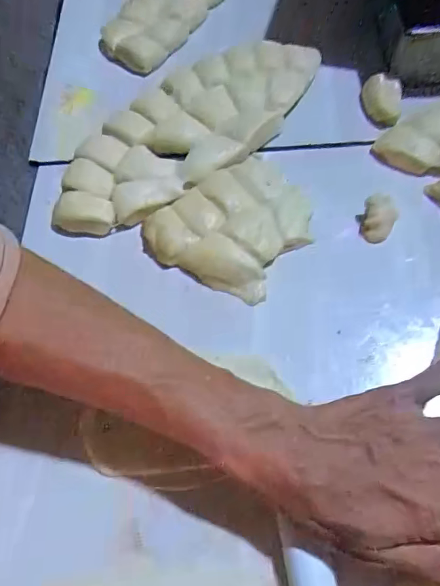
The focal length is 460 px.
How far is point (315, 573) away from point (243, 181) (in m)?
0.286

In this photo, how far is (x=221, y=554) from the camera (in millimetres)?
273

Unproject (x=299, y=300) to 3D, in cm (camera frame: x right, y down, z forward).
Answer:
(8.8, 0.9, 50.1)

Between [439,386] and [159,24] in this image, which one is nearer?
[439,386]

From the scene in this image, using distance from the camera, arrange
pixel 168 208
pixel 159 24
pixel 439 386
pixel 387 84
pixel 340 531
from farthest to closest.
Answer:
pixel 159 24
pixel 387 84
pixel 168 208
pixel 439 386
pixel 340 531

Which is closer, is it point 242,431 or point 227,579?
point 242,431

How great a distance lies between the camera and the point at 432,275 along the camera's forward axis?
1.417 feet

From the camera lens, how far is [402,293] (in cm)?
45.3

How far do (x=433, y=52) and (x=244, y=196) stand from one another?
219 millimetres

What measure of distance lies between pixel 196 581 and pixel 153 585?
26 mm

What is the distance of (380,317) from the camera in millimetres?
472

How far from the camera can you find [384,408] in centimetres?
24.8

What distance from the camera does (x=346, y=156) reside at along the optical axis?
407 mm

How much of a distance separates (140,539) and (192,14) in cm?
49.7

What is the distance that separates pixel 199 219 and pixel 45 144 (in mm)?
173

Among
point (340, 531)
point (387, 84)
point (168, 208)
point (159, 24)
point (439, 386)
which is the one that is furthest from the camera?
point (159, 24)

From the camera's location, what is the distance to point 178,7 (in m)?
0.499

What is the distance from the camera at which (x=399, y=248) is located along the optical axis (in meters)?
0.435

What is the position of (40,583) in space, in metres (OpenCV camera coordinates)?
(-0.106, 0.172, 0.272)

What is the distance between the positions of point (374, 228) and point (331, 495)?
0.213 metres

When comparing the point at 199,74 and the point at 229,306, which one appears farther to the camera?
the point at 229,306

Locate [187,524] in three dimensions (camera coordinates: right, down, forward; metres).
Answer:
(-0.020, 0.145, 0.283)

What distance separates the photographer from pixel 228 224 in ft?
1.191
